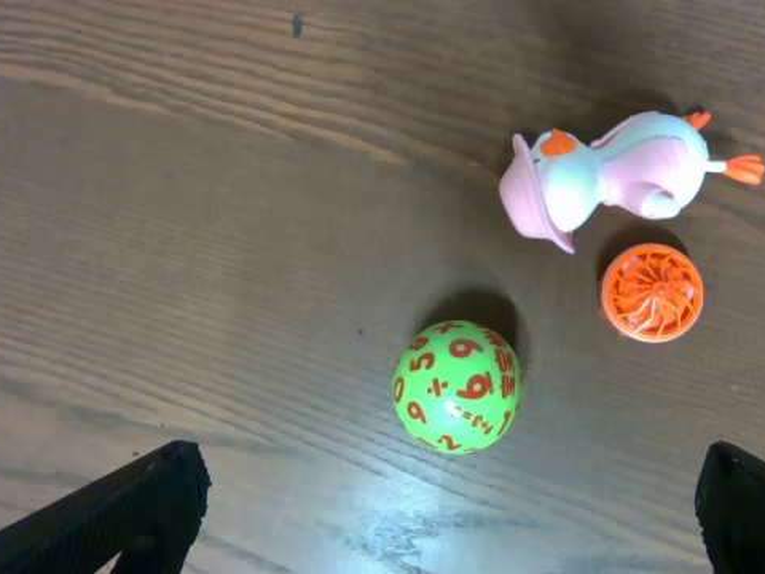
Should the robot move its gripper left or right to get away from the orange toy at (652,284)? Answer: left
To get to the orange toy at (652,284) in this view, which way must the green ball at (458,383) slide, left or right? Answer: right
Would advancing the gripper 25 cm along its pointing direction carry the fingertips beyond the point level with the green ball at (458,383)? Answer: yes
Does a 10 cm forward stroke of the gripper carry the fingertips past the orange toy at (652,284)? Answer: no
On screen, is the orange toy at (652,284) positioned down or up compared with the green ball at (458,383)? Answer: up
